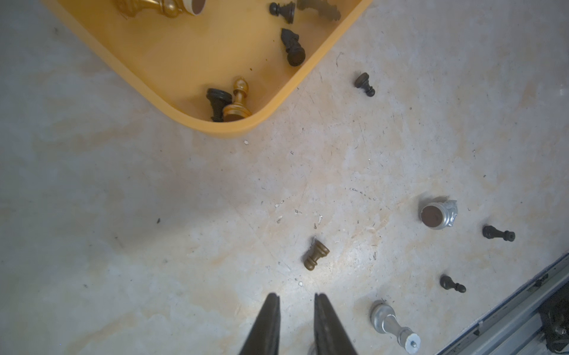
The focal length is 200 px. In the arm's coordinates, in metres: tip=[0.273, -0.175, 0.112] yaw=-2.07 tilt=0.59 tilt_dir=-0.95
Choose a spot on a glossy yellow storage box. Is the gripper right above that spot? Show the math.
Glossy yellow storage box: pixel (184, 54)
Spot straight below the gripper: (260, 246)
Gap right in the image ≈ -0.068 m
Gap up in the image ≈ 0.160 m
Image right, in the arm's axes = (cos(yaw), sin(yaw)) = (cos(-2.07), sin(-2.07)) = (-0.479, -0.878)
Image up, in the arm's axes = (-sin(yaw), cos(yaw)) = (0.878, -0.479)
Move = gap right × image right + gap up × image up = -0.068 × (-0.479, -0.878) + 0.160 × (0.878, -0.479) = (0.173, -0.017) m
Goal = tip + move = (0.273, -0.175) + (0.173, -0.017) = (0.446, -0.192) m
Distance to move = √(0.173² + (-0.017)²) = 0.174 m
Lined up (within 0.02 m)? 0.174 ≥ 0.02, so no
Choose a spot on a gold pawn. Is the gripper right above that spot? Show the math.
Gold pawn: pixel (236, 111)
Spot straight below the gripper: (260, 246)
Gap right in the image ≈ -0.024 m
Gap up in the image ≈ 0.110 m
Image right, in the arm's axes = (cos(yaw), sin(yaw)) = (cos(-2.07), sin(-2.07)) = (-0.479, -0.878)
Image up, in the arm's axes = (-sin(yaw), cos(yaw)) = (0.878, -0.479)
Move = gap right × image right + gap up × image up = -0.024 × (-0.479, -0.878) + 0.110 × (0.878, -0.479) = (0.108, -0.032) m
Goal = tip + move = (0.273, -0.175) + (0.108, -0.032) = (0.381, -0.207) m
Distance to move = √(0.108² + (-0.032)²) = 0.113 m
Lined up (within 0.02 m)? 0.113 ≥ 0.02, so no
